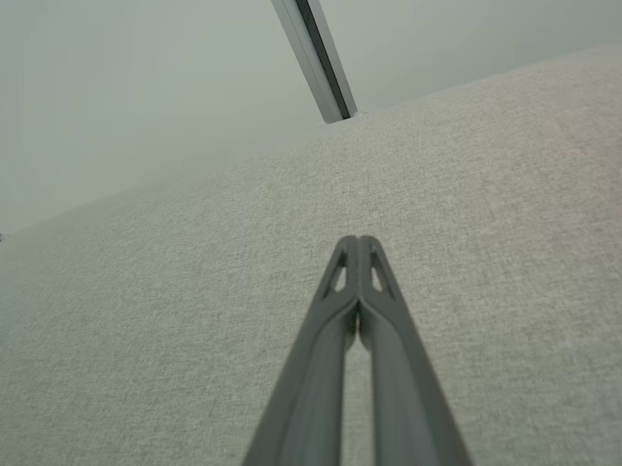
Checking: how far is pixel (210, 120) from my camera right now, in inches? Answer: Around 28.8 in.
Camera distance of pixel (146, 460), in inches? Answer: Pixel (146, 460) sits about 6.8 in away.
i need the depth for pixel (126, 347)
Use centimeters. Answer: Maybe 23.8 cm.
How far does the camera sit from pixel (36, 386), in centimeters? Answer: That's 25.0 cm.
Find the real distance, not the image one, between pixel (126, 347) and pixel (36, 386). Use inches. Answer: I'd say 2.8 in.
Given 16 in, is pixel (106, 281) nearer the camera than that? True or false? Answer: True
